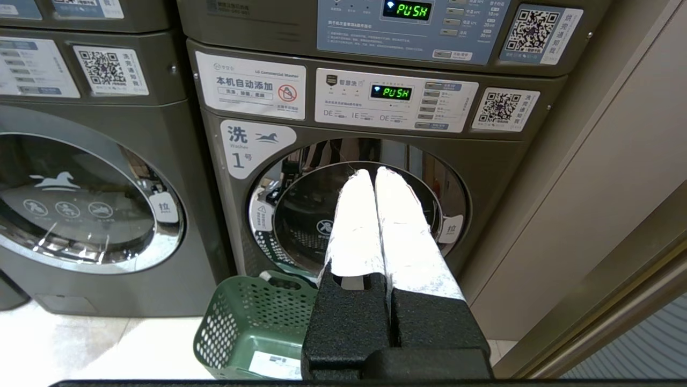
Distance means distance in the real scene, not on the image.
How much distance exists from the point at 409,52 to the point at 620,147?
48.2 cm

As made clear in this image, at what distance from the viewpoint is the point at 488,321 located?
1.198 meters

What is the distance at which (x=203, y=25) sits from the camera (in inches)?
21.58

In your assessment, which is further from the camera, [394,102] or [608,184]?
[608,184]

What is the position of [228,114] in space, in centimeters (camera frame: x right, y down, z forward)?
(-21.9, -14.8, 65.7)

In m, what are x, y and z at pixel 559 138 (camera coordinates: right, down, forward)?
(0.439, -0.113, 0.717)

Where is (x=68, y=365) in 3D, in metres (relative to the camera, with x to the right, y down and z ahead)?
(-0.881, 0.545, 1.108)

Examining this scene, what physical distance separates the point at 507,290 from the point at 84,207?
118.3cm

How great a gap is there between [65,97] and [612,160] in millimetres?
1072

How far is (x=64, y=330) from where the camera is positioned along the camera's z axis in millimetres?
1179

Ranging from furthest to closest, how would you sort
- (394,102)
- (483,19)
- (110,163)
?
1. (110,163)
2. (394,102)
3. (483,19)

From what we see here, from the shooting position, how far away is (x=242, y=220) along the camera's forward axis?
2.854 ft

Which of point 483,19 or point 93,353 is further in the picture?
point 93,353

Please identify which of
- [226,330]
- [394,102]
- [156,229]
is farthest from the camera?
[226,330]

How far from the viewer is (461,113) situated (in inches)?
25.51

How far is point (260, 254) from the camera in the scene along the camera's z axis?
95.9 centimetres

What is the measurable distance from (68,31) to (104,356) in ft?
3.380

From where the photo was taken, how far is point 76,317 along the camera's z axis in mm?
1208

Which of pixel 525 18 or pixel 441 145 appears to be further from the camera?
pixel 441 145

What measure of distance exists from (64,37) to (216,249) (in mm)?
610

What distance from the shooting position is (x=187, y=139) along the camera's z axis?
745mm

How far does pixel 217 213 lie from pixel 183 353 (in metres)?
0.568

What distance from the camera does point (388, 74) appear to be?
0.592 m
